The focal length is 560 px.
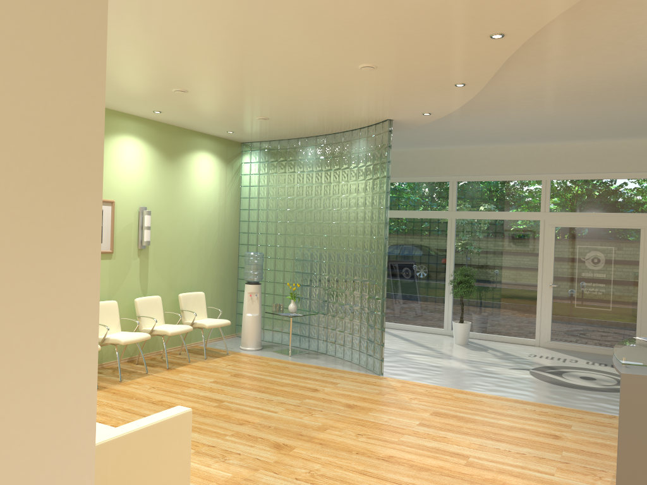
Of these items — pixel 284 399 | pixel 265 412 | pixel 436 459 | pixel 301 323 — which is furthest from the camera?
pixel 301 323

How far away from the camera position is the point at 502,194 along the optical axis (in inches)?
398

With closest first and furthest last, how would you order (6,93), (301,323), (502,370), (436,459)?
(6,93) < (436,459) < (502,370) < (301,323)

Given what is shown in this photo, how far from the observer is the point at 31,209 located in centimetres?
202

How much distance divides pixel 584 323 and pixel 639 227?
179 cm

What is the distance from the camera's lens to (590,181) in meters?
9.40

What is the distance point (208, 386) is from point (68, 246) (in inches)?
187

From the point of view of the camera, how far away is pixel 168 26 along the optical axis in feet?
13.8

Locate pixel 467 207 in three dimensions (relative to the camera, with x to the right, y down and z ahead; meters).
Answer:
(2.67, -0.65, 10.41)

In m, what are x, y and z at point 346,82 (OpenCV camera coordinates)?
(0.23, -1.59, 5.58)

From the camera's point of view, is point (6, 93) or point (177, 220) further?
point (177, 220)

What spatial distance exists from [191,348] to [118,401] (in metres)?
2.70

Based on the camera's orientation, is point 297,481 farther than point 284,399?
No

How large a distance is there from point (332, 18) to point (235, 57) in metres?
1.26

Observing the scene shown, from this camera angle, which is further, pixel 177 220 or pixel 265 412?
pixel 177 220

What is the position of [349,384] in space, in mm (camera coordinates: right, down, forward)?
(313, 1741, 6845)

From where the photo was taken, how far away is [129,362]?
25.0 ft

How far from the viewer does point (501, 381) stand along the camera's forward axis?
23.9ft

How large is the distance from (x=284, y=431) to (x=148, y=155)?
4.48 meters

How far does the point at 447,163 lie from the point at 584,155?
2326 mm

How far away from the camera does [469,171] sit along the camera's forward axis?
33.7 feet

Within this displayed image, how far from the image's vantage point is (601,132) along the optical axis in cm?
840

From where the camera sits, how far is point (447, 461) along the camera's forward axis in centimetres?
461
